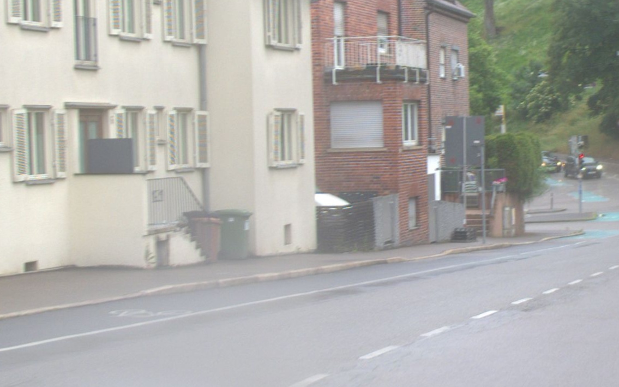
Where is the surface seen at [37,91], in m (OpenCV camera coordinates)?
(-4.60, -1.71, 31.84)

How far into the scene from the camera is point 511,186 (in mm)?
68537

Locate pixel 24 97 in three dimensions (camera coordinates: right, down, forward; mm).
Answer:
(-4741, -1583, 31354)

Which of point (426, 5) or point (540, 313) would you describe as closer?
point (540, 313)

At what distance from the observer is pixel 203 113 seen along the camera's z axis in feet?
132

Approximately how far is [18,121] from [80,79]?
2.55 meters

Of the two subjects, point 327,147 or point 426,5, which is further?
point 426,5

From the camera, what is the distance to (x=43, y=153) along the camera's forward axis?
105 feet

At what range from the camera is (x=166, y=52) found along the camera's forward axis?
3785cm

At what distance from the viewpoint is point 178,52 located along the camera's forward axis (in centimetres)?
3853

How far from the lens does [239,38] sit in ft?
133

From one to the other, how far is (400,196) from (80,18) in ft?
56.9

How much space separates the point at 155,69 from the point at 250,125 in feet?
13.3

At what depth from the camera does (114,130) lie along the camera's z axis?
35.2m

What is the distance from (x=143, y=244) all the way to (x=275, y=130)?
7917 millimetres

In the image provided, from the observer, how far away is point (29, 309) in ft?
74.3

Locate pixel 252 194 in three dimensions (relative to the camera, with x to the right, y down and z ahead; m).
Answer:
(-1.23, 0.01, 40.74)

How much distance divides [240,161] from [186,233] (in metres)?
6.14

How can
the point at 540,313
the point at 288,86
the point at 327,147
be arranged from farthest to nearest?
the point at 327,147 > the point at 288,86 > the point at 540,313

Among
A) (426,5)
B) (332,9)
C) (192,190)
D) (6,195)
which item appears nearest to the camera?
(6,195)

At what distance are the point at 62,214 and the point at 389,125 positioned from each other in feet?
64.9

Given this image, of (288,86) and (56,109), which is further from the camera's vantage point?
(288,86)

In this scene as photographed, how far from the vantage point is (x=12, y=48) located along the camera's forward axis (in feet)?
102
